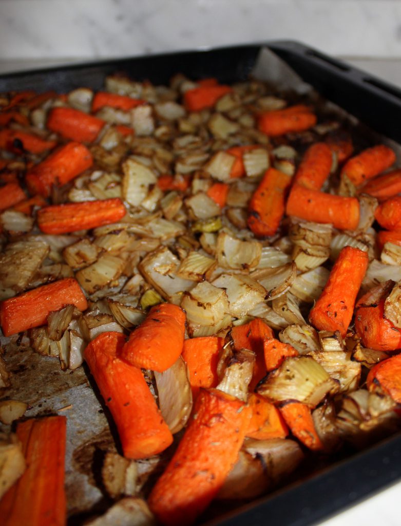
So how far away from us is the carrot chunk near (340, 292) in this picture?
~390 millimeters.
From the camera's point of view, how much farther is the point at (126, 239) than the point at (142, 404)?
~102 millimeters.
Pick the farther one: the point at (138, 216) or the charred carrot near (127, 397).
The point at (138, 216).
What is the distance between the camera and the point at (240, 331)?
~387 millimeters.
